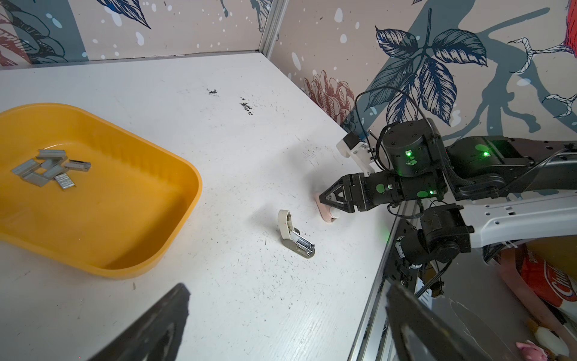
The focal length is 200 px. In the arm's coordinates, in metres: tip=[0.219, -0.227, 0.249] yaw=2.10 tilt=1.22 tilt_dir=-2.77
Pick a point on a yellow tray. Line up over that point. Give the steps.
Yellow tray: at (105, 226)
Going straight down, the gripper lands at: (212, 342)
Offset right in the picture ≈ -0.167 m
Offset up in the picture ≈ 0.114 m
Picture right, in the arm's axes = (cos(yaw), sin(yaw)) = (cos(2.10), sin(2.10)) = (-0.505, 0.863)
Picture up, in the arm's axes = (-sin(yaw), cos(yaw)) = (-0.863, -0.505)
Move = offset right * picture right + offset up * picture up = -0.167 * (-0.505, 0.863) + 0.114 * (-0.863, -0.505) = (-0.014, -0.202) m
Target = tip + move = (0.219, -0.227) + (-0.014, -0.202) = (0.205, -0.429) m
Length of the move = sqrt((-0.014)^2 + (-0.202)^2) = 0.202 m
Lined up already (within 0.02 m)? 0.202 >= 0.02, so no
